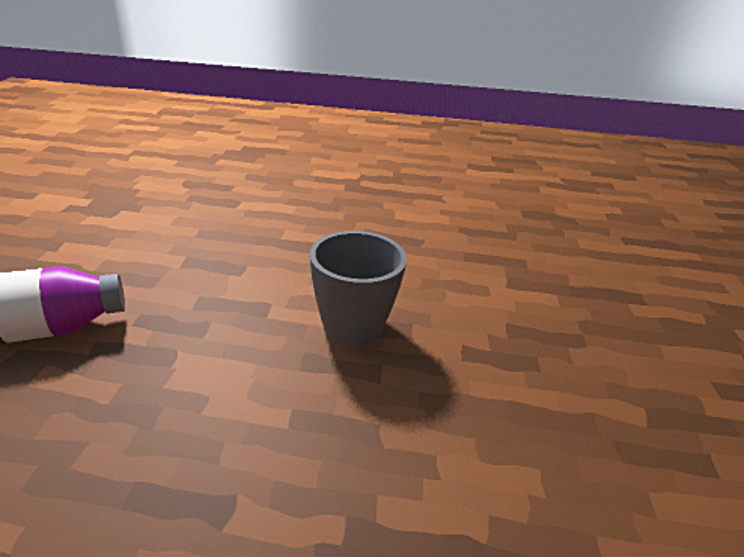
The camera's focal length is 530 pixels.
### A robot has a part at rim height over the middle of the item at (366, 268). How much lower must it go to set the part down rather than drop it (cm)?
6.2

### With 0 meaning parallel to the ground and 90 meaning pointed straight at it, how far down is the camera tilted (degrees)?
34

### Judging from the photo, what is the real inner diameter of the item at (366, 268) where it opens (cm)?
6.4

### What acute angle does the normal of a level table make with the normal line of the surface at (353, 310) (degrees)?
80

